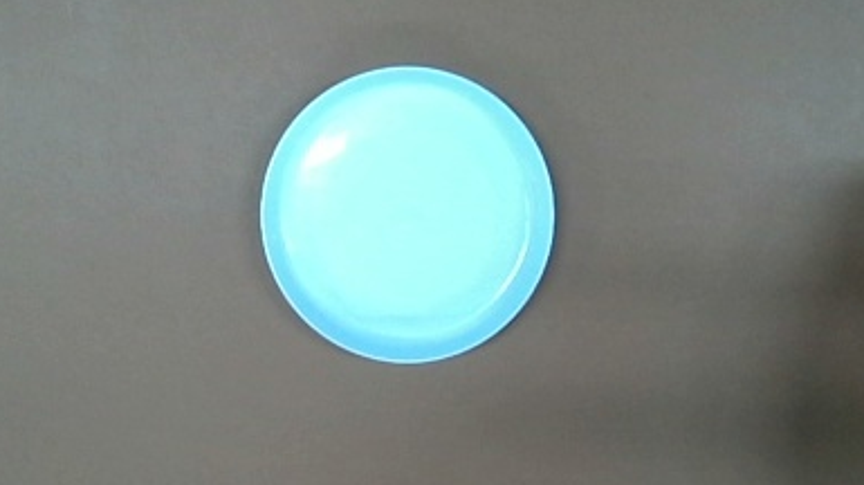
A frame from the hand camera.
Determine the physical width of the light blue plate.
18.5 cm.
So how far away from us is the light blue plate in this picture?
56.4 cm.
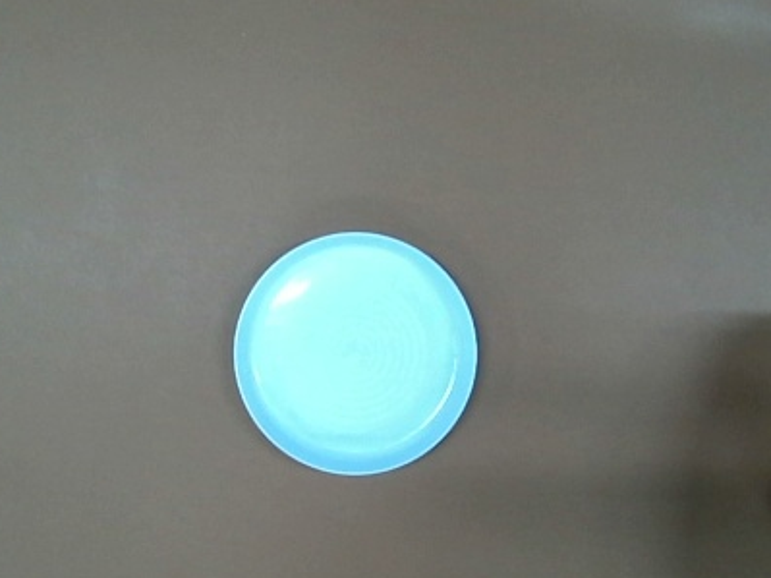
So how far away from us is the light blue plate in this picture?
58.6 cm.
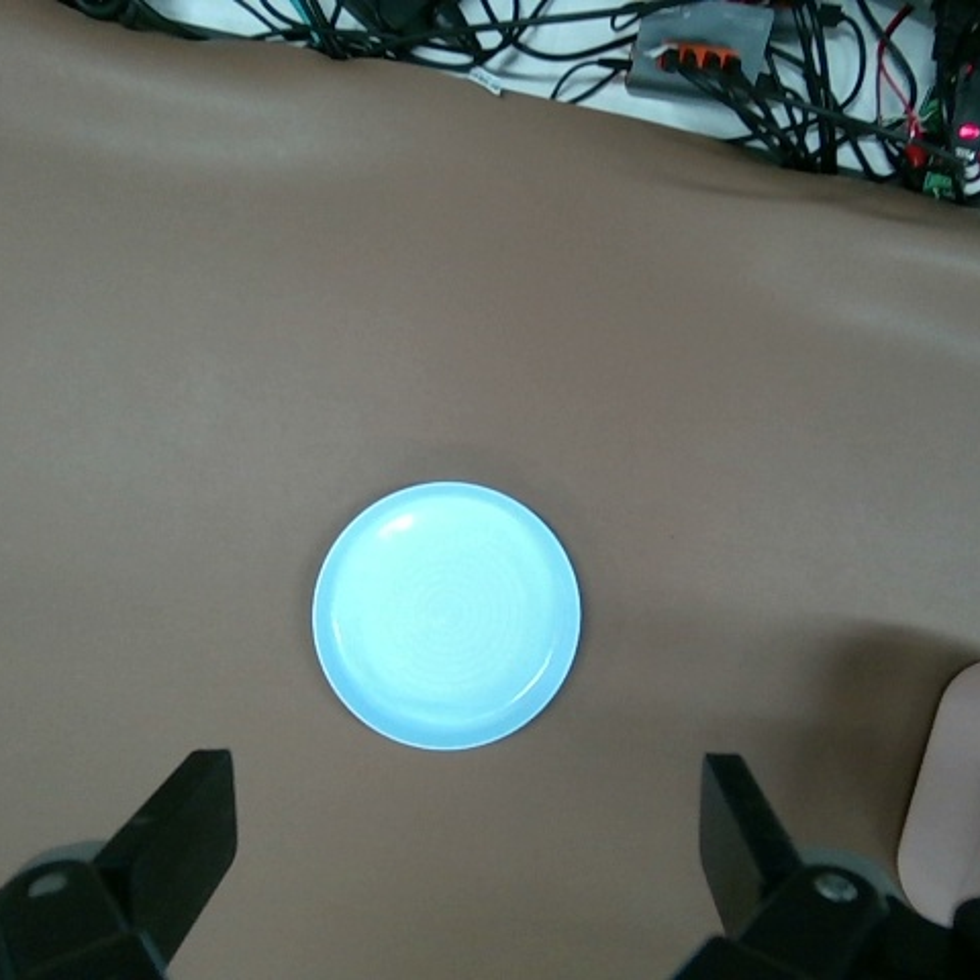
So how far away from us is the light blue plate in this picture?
56.4 cm.
